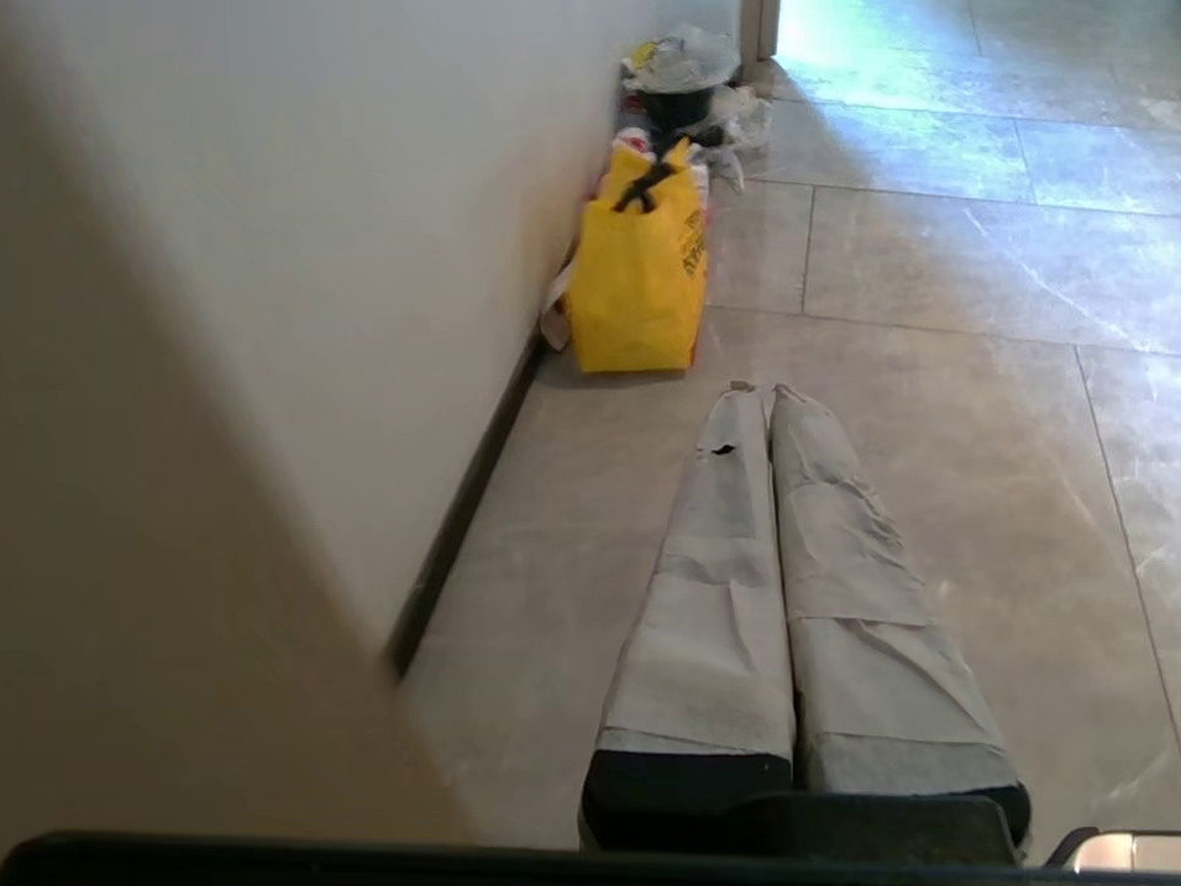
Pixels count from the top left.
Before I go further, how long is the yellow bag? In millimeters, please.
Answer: 302
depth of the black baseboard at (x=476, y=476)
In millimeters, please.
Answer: 972
